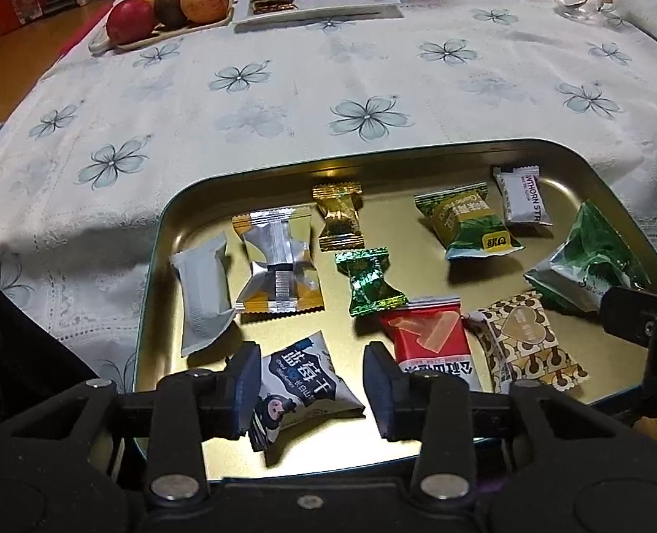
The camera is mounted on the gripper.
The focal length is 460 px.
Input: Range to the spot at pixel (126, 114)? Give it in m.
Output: Looks like 0.466 meters.
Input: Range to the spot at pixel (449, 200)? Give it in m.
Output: Looks like 0.287 meters.
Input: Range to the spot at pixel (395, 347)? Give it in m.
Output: Looks like 0.239 meters.
